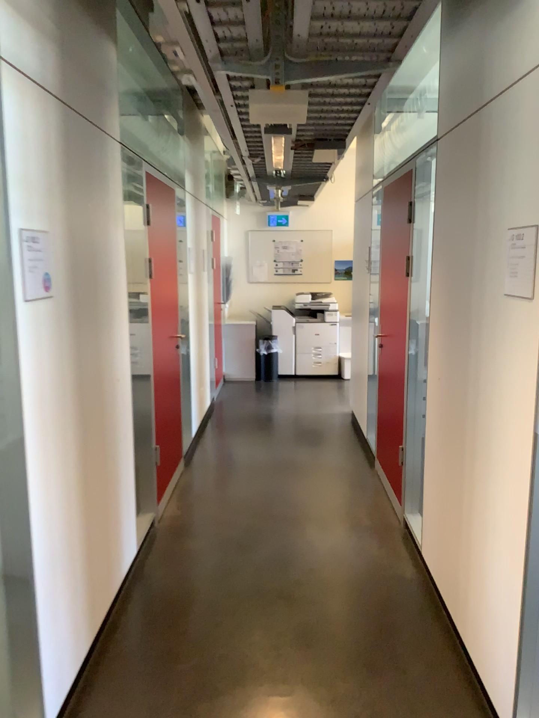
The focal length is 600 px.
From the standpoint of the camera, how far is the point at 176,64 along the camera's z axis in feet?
7.45

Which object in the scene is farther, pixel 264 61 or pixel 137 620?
pixel 137 620

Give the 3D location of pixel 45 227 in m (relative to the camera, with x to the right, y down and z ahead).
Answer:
(-0.71, -0.39, 1.90)

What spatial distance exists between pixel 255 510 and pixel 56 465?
2.03m

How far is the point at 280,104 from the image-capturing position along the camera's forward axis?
2670 millimetres

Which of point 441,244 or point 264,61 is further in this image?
point 441,244

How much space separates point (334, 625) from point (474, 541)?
0.79m

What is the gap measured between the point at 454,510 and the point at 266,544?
1237mm

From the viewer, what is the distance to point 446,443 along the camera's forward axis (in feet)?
8.78

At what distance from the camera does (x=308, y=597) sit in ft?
9.36

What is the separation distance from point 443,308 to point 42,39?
1.89m

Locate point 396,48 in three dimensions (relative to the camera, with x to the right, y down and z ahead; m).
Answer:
(0.43, -1.03, 2.03)

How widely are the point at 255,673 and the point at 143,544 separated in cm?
119

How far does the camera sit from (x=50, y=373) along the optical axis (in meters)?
1.98

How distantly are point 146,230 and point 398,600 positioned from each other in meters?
2.36

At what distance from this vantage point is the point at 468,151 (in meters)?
2.32

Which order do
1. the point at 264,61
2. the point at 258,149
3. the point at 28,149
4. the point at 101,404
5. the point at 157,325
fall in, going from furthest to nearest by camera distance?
the point at 258,149 > the point at 157,325 > the point at 101,404 > the point at 264,61 > the point at 28,149

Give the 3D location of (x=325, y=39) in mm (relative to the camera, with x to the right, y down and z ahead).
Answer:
(191, -1042, 2006)

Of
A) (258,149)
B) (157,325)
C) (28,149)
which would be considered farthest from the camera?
(258,149)

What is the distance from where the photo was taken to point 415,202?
10.7ft

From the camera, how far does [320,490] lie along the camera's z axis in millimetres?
4172

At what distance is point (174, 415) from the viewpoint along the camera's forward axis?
3732 millimetres
